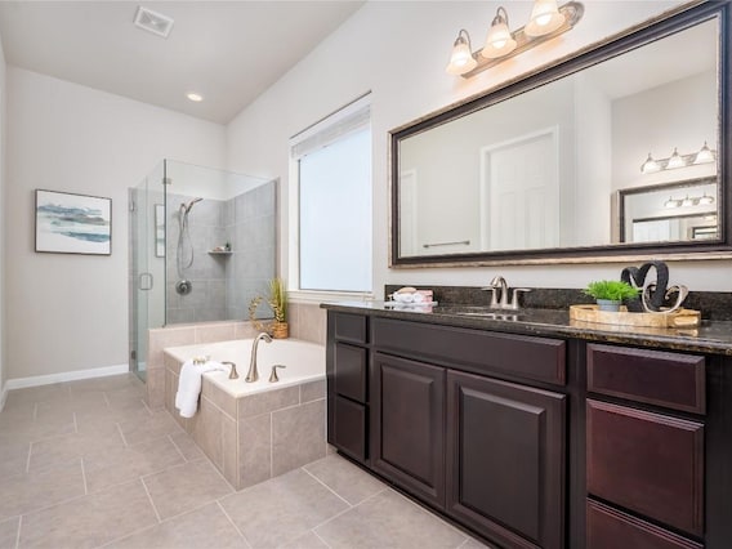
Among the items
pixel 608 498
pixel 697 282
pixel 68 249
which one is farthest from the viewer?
pixel 68 249

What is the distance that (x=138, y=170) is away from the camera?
3.89m

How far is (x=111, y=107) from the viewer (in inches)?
147

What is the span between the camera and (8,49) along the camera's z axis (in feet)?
9.84

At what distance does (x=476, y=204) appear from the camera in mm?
1961

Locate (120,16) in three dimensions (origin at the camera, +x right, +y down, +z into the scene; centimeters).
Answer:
(-177, -186, 263)

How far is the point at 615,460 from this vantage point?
3.34 ft

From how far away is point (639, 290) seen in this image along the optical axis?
3.93 feet

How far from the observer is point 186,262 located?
3436 mm

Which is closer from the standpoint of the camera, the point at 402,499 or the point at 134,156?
the point at 402,499

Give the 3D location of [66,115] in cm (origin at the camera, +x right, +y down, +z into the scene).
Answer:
(-289, -154, 350)

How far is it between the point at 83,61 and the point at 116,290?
2.11m

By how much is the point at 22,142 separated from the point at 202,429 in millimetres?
3234

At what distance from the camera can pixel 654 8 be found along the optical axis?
1.37 m

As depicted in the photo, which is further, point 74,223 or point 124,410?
point 74,223

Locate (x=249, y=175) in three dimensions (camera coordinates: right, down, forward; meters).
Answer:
(-1.23, -1.04, 3.86)

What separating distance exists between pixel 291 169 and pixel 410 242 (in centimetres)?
165

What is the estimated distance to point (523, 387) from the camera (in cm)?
123

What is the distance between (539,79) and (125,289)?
13.4ft

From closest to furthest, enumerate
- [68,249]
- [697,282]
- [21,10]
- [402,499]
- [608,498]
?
[608,498]
[697,282]
[402,499]
[21,10]
[68,249]

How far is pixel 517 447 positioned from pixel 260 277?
287 centimetres

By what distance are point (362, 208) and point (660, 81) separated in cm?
181

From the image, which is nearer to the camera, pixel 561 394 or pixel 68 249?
pixel 561 394
